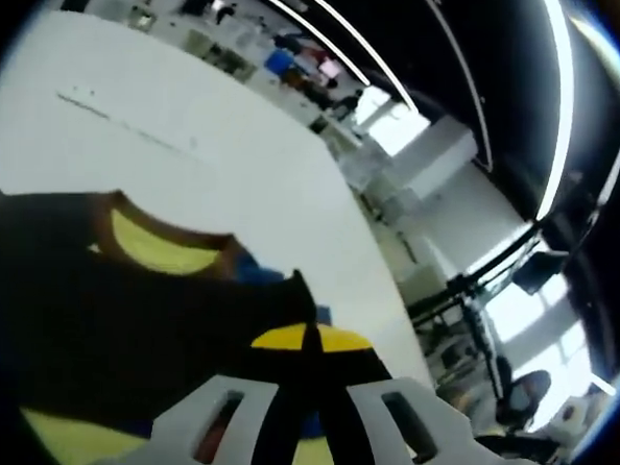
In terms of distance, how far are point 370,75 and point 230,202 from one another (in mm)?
6460

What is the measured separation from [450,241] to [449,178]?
140.4 cm

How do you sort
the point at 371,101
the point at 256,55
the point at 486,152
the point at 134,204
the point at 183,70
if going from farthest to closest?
the point at 371,101 > the point at 486,152 > the point at 256,55 > the point at 183,70 > the point at 134,204

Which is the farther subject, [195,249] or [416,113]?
[416,113]

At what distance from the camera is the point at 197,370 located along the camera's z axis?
0.110 metres

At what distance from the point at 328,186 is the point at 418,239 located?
4312mm

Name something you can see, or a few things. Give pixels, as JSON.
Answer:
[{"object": "dark garment", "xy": [103, 311]}]

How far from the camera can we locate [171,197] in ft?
0.632

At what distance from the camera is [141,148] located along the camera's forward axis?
0.188m

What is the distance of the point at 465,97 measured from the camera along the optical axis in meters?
2.550

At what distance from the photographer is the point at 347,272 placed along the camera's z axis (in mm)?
360

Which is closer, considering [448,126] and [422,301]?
[422,301]

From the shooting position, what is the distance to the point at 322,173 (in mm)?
600

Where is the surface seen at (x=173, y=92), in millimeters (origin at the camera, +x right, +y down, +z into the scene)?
(-262, -270, 303)

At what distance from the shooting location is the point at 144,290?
0.398 ft

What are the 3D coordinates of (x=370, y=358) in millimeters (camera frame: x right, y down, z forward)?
(24, 51, 77)

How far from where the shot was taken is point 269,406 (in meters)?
0.049

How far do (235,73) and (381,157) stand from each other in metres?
3.078
